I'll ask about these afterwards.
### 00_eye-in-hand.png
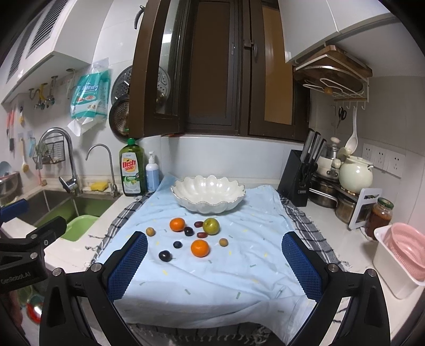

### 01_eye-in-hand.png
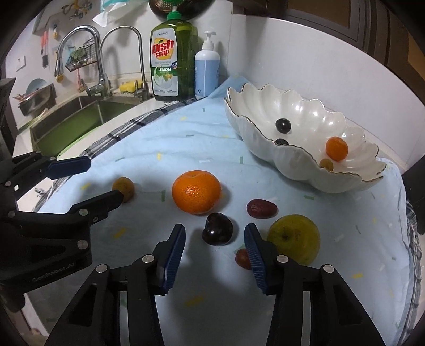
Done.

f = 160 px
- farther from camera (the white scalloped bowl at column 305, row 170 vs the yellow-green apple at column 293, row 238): white scalloped bowl
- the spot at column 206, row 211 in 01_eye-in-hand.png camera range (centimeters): 14.6
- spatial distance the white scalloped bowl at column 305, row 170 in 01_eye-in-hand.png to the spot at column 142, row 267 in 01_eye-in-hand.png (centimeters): 15.5
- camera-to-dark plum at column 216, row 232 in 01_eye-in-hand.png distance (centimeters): 12.9
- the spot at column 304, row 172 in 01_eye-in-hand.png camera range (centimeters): 14.7
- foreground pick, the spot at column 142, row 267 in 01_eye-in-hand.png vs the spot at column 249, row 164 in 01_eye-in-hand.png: spot at column 142, row 267 in 01_eye-in-hand.png
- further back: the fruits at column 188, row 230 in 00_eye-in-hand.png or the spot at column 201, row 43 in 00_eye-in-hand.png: spot at column 201, row 43 in 00_eye-in-hand.png
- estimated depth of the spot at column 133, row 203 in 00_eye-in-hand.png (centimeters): 57.8
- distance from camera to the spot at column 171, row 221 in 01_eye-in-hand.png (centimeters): 15.1
